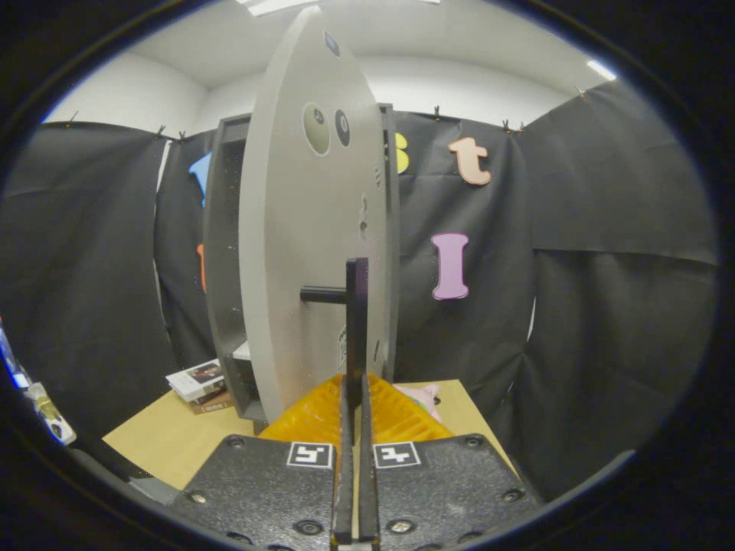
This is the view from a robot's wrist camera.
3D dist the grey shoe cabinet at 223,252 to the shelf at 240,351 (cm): 26.9
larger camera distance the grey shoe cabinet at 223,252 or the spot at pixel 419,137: spot at pixel 419,137
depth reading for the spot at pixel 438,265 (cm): 100.1
